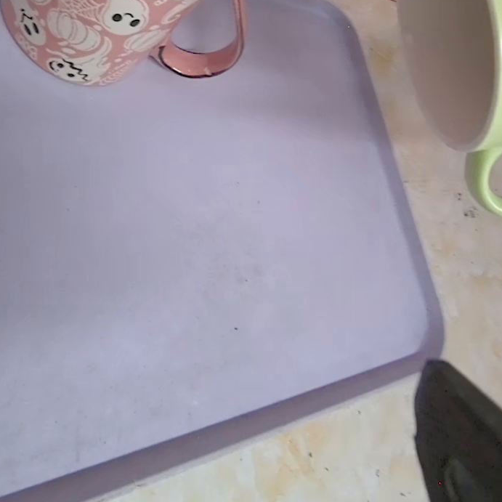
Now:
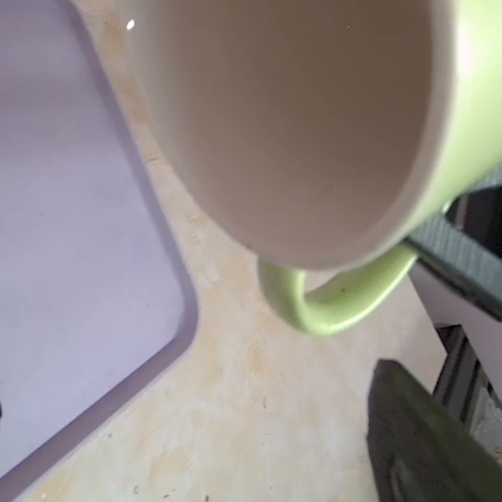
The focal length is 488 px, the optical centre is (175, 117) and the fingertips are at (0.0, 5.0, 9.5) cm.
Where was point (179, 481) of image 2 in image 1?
[413, 486]
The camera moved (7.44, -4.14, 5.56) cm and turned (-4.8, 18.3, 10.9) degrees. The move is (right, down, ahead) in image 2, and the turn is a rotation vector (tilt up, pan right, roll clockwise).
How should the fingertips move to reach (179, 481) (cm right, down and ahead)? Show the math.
Match in image 1: (413, 486)
Lens distortion: small
Corrected for the turn = (413, 486) rotated by (4.8, -18.3, -10.9) degrees = (285, 362)
Shift in y = 362 - 481 = -119 px
Pixels from centre = 362 - 117 = 245 px
Depth = (focal length * move down - pixels from centre * move ahead) / shift = (488 * (-4.14) - 245 * 5.56) / (-119) = (-2020.32 - 1362.2) / (-119) = -3382.52 / (-119) = 28.4 cm
Right of the camera ~ 0.2 cm
Down from the camera ~ 19.9 cm
Offset = (right, down, depth) - fingertips = (0.2, 19.9, 28.4) - (0.0, 5.0, 9.5) = (0.2, 14.9, 18.9) cm
Would closing now pinch that exact spot? no
